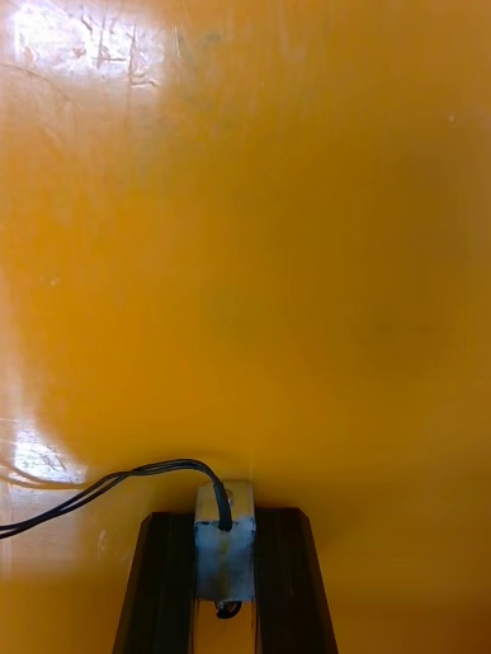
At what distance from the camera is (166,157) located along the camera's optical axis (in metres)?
0.071

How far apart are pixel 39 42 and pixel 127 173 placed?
2.0 centimetres

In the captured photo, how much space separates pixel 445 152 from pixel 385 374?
3.7cm

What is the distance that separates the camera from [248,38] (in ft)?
0.213

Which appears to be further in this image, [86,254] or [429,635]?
[429,635]

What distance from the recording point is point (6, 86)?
0.215ft

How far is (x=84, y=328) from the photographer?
8.0 centimetres

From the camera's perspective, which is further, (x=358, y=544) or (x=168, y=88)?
(x=358, y=544)

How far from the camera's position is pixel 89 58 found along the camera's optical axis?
6.5 cm

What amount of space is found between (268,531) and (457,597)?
0.163 ft

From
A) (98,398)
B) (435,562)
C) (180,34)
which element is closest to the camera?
(180,34)

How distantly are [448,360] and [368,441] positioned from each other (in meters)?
0.020

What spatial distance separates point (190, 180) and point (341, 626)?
100 mm

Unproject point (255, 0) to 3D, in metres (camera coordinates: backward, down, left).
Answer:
(-0.063, -0.044, -0.001)

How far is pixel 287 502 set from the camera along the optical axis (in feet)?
0.320

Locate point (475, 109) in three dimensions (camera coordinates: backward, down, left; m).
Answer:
(-0.070, -0.031, -0.033)

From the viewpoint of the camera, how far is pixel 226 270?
0.255 ft

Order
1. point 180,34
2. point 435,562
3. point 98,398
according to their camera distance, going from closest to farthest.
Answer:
point 180,34 < point 98,398 < point 435,562

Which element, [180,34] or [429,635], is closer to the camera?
[180,34]

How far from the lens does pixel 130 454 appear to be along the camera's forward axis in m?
0.091

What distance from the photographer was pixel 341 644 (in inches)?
4.52

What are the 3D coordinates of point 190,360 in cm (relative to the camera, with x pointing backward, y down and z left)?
(-8.4, 0.5, 0.9)

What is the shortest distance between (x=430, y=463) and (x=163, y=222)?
66 millimetres
